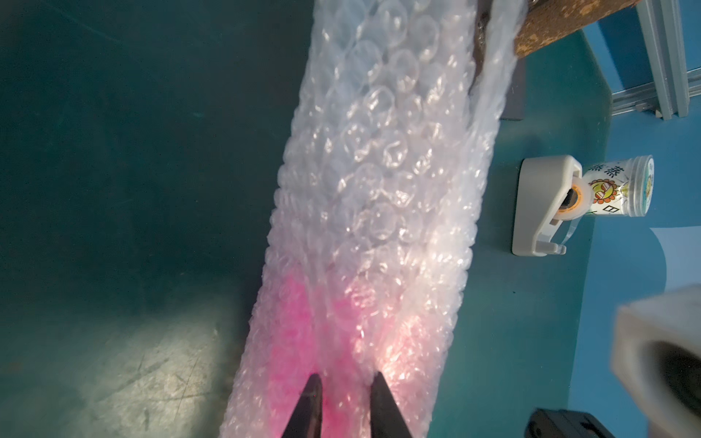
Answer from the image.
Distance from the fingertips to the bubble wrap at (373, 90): 9 cm.
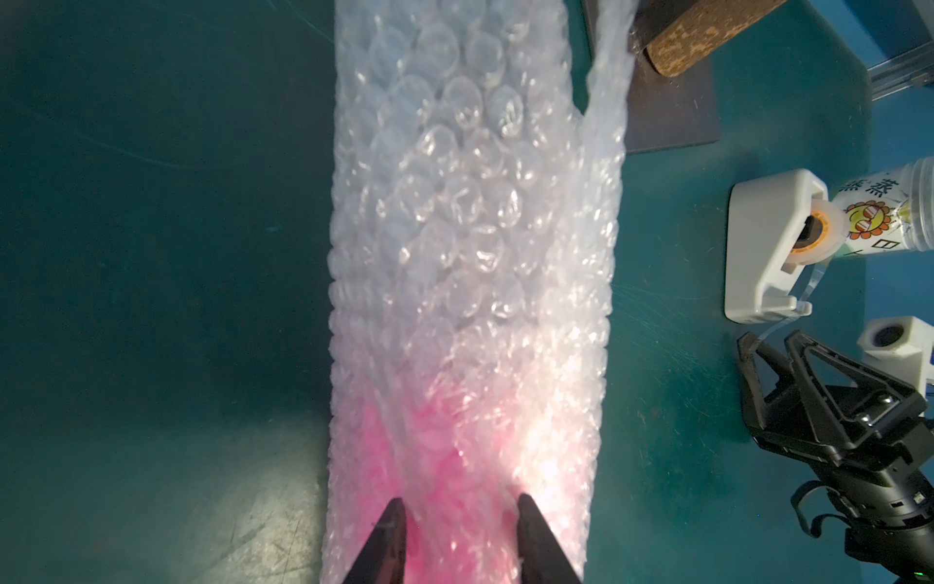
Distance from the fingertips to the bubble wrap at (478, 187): 8 cm.
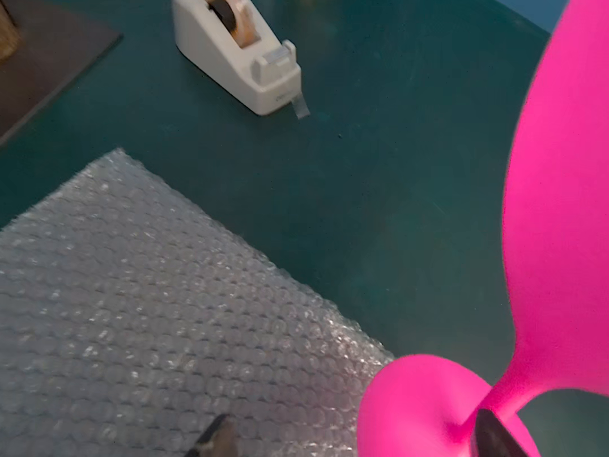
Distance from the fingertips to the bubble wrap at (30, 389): 19 cm.
